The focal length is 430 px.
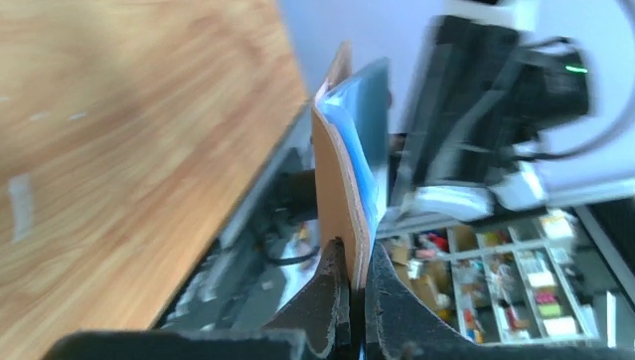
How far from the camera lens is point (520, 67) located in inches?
10.29

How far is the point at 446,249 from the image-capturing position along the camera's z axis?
18.307 ft

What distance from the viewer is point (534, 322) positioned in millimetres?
4365

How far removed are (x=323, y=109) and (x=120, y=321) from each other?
0.691 feet

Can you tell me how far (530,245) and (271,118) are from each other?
5458mm

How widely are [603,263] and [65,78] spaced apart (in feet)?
18.724

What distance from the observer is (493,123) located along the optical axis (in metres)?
0.259

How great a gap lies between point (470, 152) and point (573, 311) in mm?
5044

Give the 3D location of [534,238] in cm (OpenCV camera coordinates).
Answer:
(280.2, 74.9, 526.2)

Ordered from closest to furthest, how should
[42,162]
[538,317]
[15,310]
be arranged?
[15,310]
[42,162]
[538,317]

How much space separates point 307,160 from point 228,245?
25.8cm

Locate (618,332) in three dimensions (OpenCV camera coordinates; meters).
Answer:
(3.110, 1.576, 4.044)

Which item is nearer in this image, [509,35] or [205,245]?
[509,35]

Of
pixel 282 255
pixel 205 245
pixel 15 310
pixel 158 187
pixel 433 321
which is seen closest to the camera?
pixel 433 321

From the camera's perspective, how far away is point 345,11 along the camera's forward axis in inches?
28.37

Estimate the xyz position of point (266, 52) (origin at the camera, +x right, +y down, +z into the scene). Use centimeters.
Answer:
(-6.8, -17.4, 60.6)

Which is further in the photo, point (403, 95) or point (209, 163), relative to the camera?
point (403, 95)

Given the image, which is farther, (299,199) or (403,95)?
(403,95)

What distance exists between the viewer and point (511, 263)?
5062 mm

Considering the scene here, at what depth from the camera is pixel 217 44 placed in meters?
0.475

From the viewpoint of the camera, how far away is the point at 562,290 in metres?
4.540

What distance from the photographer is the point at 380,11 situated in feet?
2.330

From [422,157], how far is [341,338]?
0.161 meters
